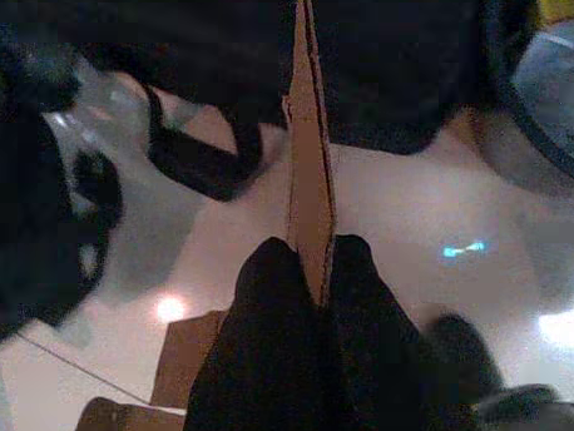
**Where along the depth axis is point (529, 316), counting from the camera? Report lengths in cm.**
57.9 cm

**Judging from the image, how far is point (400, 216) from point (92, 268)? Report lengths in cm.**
37.5 cm

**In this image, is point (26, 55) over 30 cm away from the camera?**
yes

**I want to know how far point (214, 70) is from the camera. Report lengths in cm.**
40.1 cm

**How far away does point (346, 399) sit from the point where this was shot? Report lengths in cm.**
6.1 cm

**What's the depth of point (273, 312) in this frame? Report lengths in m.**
0.070 m

